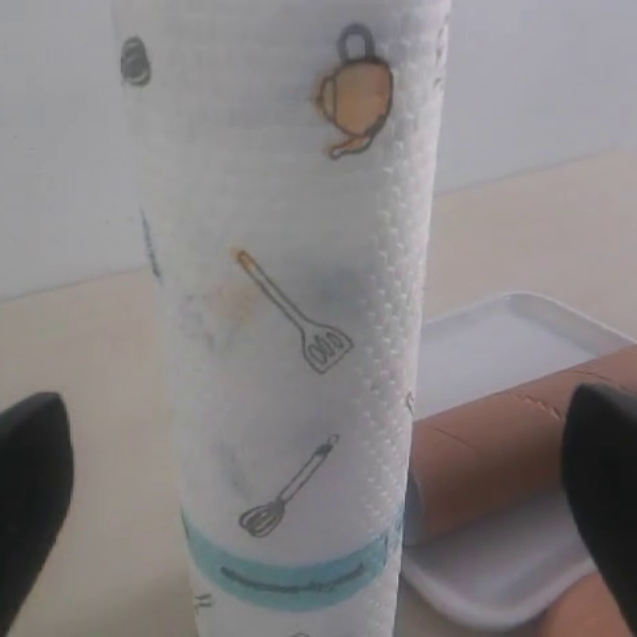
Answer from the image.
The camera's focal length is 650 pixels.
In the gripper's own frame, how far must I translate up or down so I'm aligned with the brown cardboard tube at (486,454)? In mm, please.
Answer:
Down by 100 millimeters
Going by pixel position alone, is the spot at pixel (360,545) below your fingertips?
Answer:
Yes
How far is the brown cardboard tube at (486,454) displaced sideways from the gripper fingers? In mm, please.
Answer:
Right by 73 millimeters
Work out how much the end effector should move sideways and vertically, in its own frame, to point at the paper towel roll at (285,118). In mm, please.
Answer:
Left by 9 millimeters, up by 57 millimeters
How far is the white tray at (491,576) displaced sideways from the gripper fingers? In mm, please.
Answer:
Right by 73 millimeters
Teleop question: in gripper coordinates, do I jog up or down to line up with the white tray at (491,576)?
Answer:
Down
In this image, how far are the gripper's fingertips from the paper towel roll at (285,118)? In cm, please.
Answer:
Approx. 7.0 centimeters
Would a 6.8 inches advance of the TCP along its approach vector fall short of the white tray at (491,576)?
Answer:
No
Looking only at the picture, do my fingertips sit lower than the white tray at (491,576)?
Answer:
No
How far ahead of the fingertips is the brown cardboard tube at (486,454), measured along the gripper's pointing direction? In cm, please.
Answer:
Approx. 14.7 centimeters
